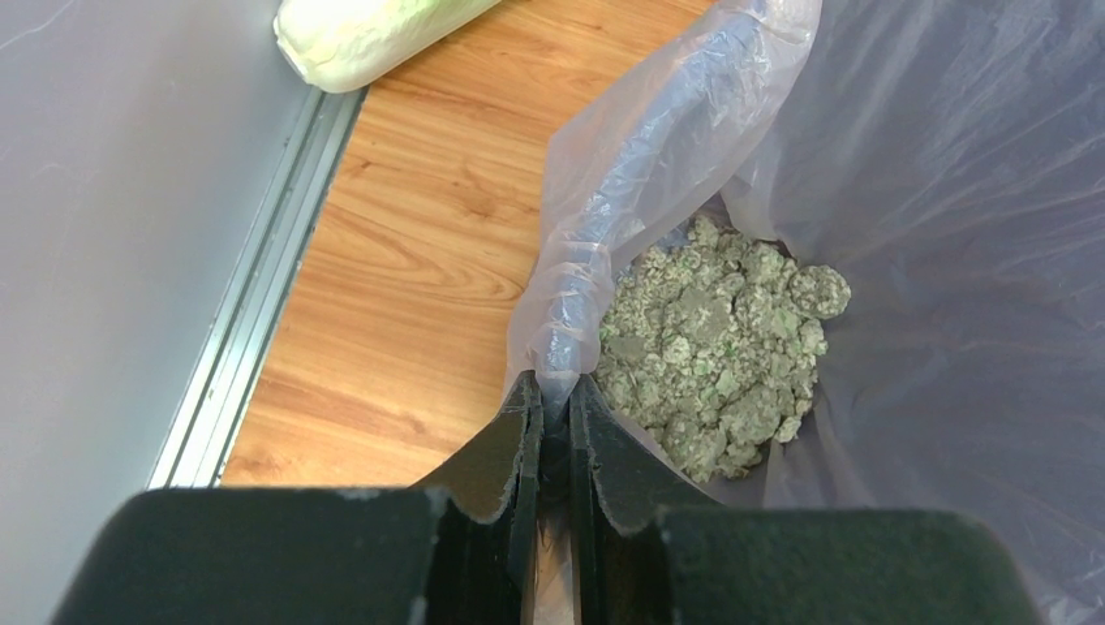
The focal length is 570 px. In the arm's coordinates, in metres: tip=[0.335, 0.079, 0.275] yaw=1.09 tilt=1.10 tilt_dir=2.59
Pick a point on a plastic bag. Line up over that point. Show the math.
Plastic bag: at (919, 176)
Spot straight below the gripper: (506, 419)
Gap right in the image: about 0.197 m
Gap up in the image: about 0.120 m
Image right, in the arm's axes = (cos(yaw), sin(yaw)) = (cos(1.09), sin(1.09)) = (0.462, 0.887)
Image up, in the arm's axes = (-sin(yaw), cos(yaw)) = (-0.887, 0.462)
Move = gap right * image right + gap up * image up = 0.197 * (0.462, 0.887) + 0.120 * (-0.887, 0.462) = (-0.015, 0.230) m
New position = tip + move = (0.335, 0.079) + (-0.015, 0.230) = (0.320, 0.309) m
Distance to move = sqrt((-0.015)^2 + 0.230^2) = 0.230 m
Lined up before moving (within 0.02 m)? 0.230 >= 0.02, so no
